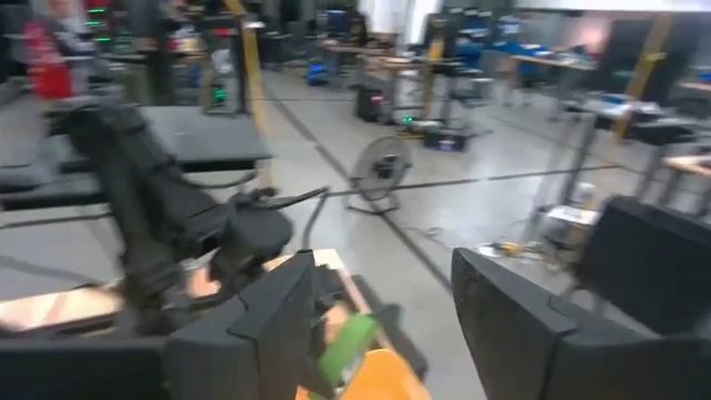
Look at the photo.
Input: distance from camera to the spot at pixel x=19, y=21? Reply in plain English.
Output: The depth is 12.1 feet.
Input: Give the 3D distance separating the spot at pixel x=394, y=282 and the spot at pixel x=451, y=248. Reply in plain English.
Output: Around 2.0 feet.
Input: Guess how far the spot at pixel x=107, y=153 is from the lens. Reply in plain English.
Output: Roughly 1.5 feet from the viewpoint.
